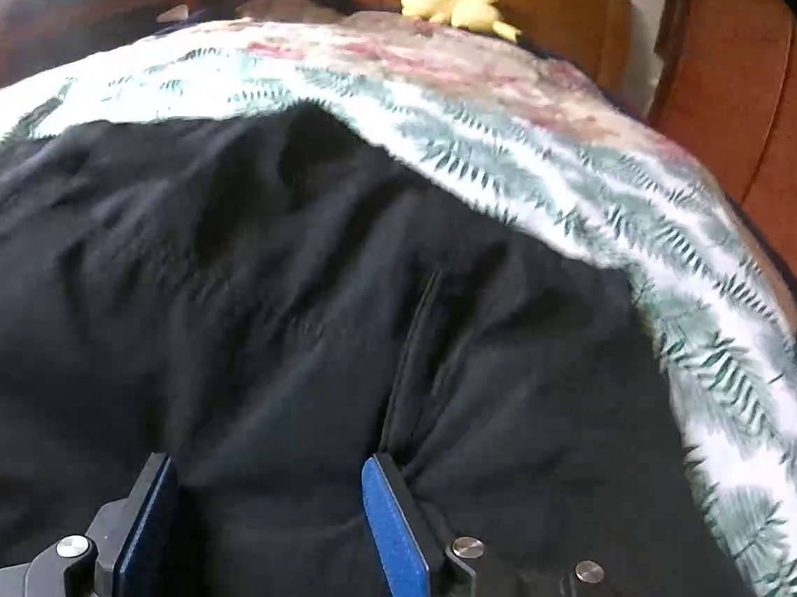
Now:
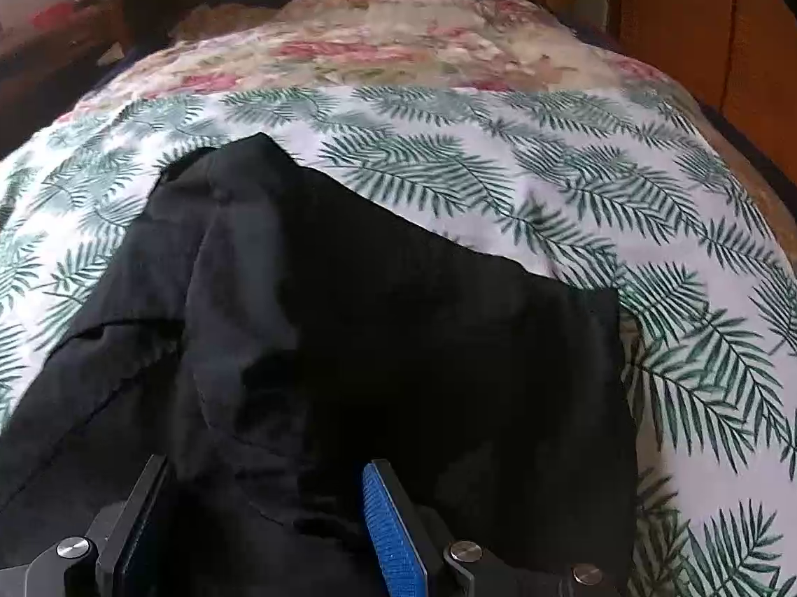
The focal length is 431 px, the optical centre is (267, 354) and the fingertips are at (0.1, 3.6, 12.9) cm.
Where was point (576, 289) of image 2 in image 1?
[609, 271]
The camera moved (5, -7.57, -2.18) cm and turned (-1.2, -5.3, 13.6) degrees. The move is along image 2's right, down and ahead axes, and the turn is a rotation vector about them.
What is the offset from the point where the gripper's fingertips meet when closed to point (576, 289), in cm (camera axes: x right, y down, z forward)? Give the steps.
Match in image 1: (609, 271)
Lens distortion: too large to triangulate
Depth ≈ 22.0 cm
Right of the camera ≈ 19.7 cm
Down from the camera ≈ -4.2 cm
Offset = (right, down, depth) − fingertips = (19.7, -4.2, 22.0) − (0.1, 3.6, 12.9) = (19.6, -7.8, 9.1) cm
Would closing now pinch that exact spot? no
